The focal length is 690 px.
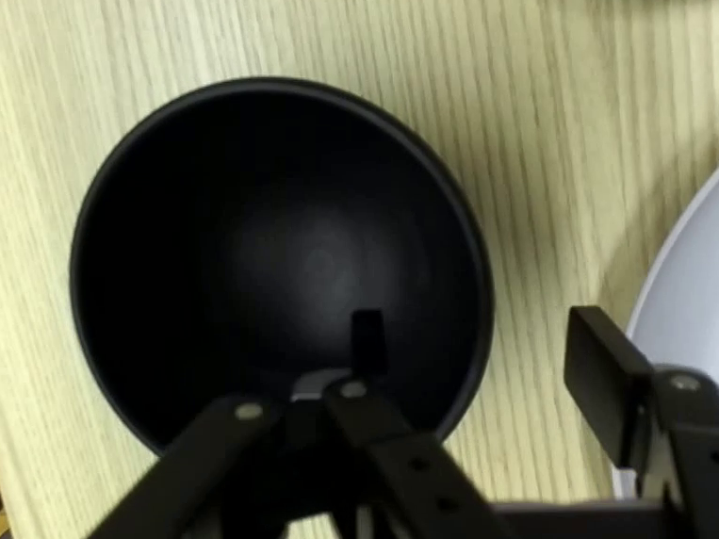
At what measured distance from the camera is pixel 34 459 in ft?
0.94

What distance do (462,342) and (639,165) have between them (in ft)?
0.28

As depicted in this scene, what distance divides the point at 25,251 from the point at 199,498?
0.21m

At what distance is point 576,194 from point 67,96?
0.18m

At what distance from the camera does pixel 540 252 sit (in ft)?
0.76

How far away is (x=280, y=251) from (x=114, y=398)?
0.240 feet

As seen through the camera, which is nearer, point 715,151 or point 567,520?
point 567,520

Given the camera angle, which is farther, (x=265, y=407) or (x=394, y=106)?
(x=394, y=106)

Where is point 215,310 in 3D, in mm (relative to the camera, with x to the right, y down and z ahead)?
(-51, 14, 240)

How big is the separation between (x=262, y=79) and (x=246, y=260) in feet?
0.26

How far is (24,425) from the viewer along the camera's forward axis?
0.937ft

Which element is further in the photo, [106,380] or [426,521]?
[106,380]

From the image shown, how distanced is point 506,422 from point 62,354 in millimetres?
176

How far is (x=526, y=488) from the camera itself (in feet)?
0.82

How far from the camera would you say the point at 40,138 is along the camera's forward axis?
25.9 cm

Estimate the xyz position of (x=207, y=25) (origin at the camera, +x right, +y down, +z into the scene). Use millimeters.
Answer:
(-53, -84, 239)

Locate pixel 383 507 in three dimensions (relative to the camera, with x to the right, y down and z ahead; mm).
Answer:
(3, 32, 93)

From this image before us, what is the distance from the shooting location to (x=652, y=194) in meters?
0.22

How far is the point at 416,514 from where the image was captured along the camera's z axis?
0.08m

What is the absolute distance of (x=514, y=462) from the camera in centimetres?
24.9

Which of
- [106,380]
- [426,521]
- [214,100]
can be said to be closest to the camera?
[426,521]

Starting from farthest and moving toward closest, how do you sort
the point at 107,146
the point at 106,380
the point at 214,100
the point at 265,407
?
the point at 107,146, the point at 106,380, the point at 214,100, the point at 265,407

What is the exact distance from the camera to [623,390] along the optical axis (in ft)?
0.42
